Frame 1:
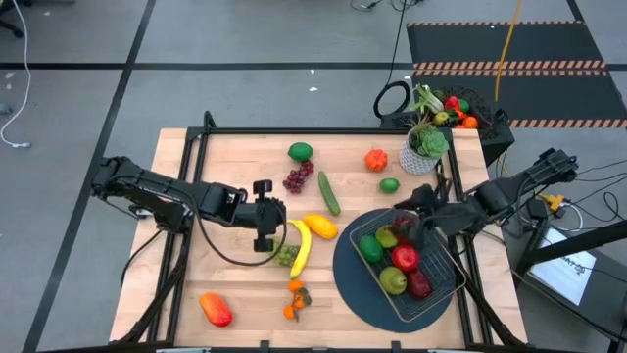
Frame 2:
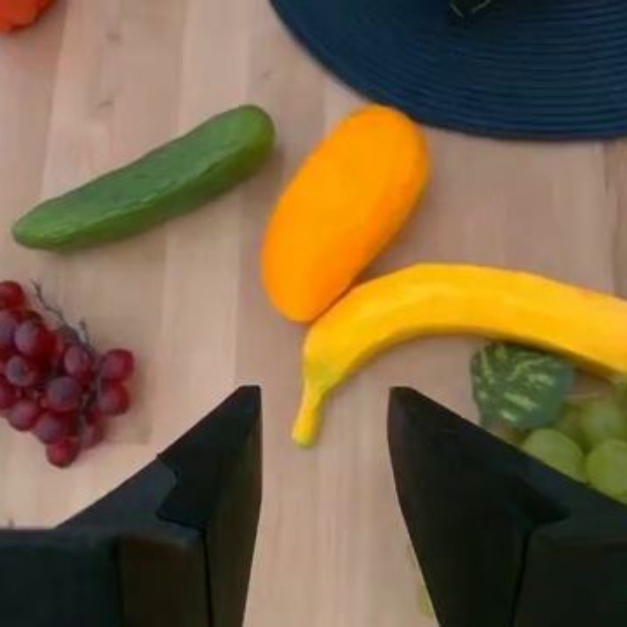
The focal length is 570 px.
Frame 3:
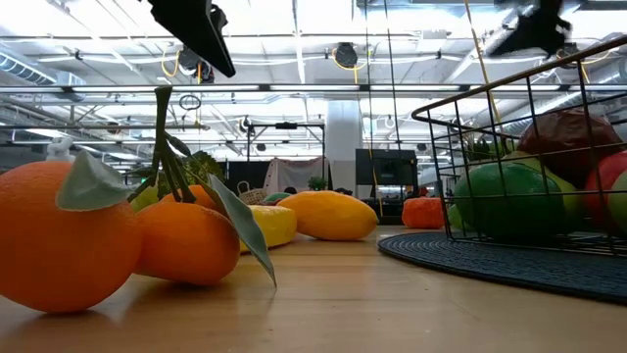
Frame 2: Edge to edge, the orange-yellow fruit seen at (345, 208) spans 0.06 meters.
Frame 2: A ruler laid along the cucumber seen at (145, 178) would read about 0.15 meters.
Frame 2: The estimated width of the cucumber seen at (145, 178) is 0.04 meters.
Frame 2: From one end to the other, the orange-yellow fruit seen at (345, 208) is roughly 0.11 meters.
